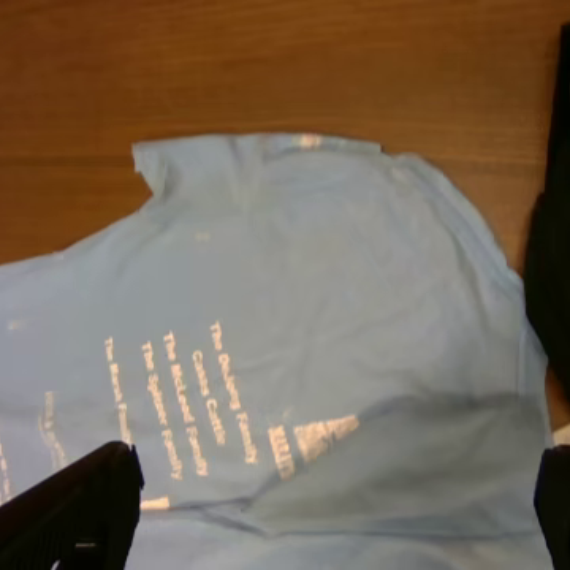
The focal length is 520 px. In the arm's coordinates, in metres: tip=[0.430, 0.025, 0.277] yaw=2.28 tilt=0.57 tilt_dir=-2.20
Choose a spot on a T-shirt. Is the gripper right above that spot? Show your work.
T-shirt: pixel (276, 333)
Going straight down, the gripper lands at: (396, 378)
Error right in the picture ≈ -0.092 m
Error up in the picture ≈ 0.033 m
Picture right, in the arm's axes = (cos(yaw), sin(yaw)) = (cos(2.28), sin(2.28)) = (-0.651, 0.759)
Picture up, in the arm's axes = (-sin(yaw), cos(yaw)) = (-0.759, -0.651)
Move = error right * picture right + error up * picture up = -0.092 * (-0.651, 0.759) + 0.033 * (-0.759, -0.651) = (0.035, -0.091) m
New position = tip + move = (0.430, 0.025) + (0.035, -0.091) = (0.465, -0.066) m
Length of the move = sqrt(0.035^2 + (-0.091)^2) = 0.097 m
Lined up (within 0.02 m)? 0.097 >= 0.02, so no
